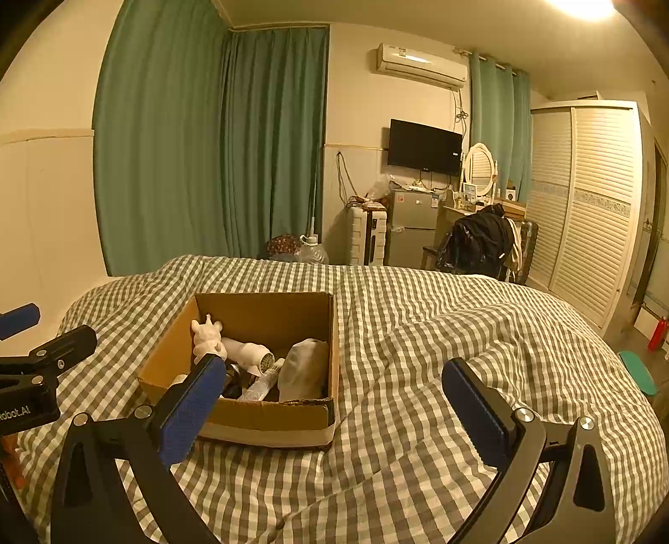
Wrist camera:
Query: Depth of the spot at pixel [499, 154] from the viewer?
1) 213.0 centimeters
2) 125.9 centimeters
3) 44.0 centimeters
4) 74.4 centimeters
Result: 1
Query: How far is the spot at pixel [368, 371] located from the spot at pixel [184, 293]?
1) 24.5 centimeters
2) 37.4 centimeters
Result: 2
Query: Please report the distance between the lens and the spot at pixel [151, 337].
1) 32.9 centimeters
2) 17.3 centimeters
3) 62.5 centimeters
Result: 1
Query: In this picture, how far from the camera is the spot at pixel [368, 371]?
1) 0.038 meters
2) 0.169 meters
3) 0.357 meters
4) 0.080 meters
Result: 3
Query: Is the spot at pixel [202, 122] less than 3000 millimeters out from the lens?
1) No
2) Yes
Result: 2
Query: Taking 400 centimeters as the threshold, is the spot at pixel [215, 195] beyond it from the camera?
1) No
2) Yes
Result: 1
